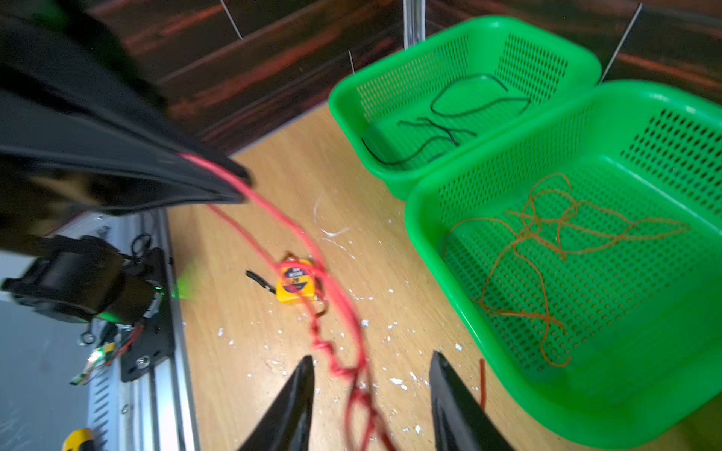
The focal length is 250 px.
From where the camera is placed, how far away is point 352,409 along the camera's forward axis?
0.946 ft

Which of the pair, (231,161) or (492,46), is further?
(492,46)

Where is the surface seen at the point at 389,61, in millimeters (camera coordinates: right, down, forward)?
(38, -282, 471)

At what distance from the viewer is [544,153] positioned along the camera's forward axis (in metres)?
0.357

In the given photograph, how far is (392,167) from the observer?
0.456 meters

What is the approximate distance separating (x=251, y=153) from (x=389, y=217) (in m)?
0.367

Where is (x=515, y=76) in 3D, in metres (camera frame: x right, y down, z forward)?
(0.278, -0.260, 0.479)

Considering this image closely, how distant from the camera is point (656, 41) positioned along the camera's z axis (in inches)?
12.80

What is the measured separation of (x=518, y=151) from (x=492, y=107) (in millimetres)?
196

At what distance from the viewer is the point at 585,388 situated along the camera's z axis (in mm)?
250

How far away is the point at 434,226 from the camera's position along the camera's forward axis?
13.59 inches

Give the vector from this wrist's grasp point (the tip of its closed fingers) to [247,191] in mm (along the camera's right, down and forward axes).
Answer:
(-53, -63, 18)

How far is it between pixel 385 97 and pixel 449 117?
13.2 cm

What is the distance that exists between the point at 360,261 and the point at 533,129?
0.285 m

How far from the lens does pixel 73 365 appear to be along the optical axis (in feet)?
1.228

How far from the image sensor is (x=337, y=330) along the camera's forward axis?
336 mm

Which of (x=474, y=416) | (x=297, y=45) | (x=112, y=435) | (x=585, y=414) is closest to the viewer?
(x=474, y=416)

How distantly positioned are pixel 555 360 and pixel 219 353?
41.7 cm

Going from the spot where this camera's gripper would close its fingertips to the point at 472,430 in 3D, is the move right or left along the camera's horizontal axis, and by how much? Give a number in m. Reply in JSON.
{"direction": "right", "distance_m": 0.025}

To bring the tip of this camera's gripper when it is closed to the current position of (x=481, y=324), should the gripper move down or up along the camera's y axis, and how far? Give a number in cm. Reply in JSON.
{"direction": "down", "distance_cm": 3.2}

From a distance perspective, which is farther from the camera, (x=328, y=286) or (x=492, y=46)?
(x=492, y=46)

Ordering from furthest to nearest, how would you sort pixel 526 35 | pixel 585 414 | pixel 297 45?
pixel 297 45, pixel 526 35, pixel 585 414

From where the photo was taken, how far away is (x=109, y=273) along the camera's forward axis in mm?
326

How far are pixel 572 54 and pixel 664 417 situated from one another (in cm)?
43.7

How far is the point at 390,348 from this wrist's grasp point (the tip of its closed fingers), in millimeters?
240

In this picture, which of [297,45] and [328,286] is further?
[297,45]

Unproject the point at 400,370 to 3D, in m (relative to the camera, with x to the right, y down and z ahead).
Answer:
(0.038, 0.165, 0.299)
